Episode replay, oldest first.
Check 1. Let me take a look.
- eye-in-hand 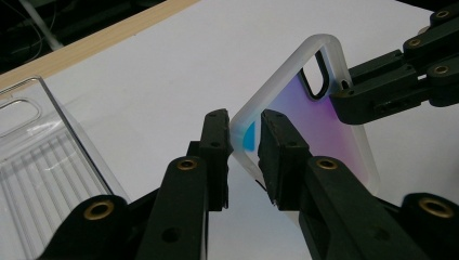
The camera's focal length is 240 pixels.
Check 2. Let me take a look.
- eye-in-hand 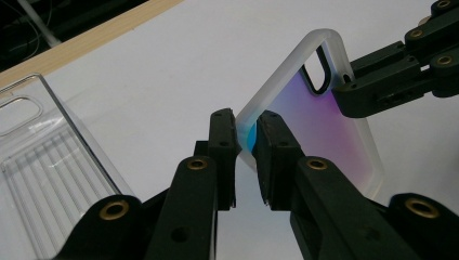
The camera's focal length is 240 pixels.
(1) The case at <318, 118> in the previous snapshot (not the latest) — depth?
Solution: about 13.4 cm
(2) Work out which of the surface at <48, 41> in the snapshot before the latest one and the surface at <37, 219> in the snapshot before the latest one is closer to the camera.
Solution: the surface at <37, 219> in the snapshot before the latest one
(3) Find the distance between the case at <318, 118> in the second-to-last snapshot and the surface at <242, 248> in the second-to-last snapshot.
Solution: about 13.4 cm
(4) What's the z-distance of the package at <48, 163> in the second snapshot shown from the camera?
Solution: about 25.5 cm
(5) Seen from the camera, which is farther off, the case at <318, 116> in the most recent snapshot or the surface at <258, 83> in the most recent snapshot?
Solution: the surface at <258, 83> in the most recent snapshot
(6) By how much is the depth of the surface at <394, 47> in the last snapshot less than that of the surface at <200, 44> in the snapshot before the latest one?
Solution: 25.0 cm
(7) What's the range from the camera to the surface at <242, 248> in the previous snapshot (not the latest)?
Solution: about 20.2 cm
